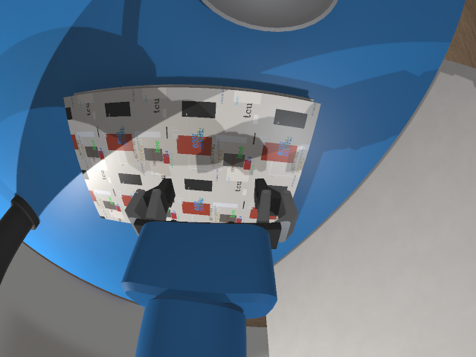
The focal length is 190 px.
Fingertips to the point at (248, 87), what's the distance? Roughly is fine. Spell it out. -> Eighty-nine millimetres.
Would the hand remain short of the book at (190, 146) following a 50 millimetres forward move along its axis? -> No.
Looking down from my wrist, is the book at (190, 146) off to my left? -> Yes.
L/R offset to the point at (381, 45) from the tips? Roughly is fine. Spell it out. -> Right: one hundred fifty-seven millimetres.
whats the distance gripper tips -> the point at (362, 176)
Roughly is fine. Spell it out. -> One hundred seventy-eight millimetres.
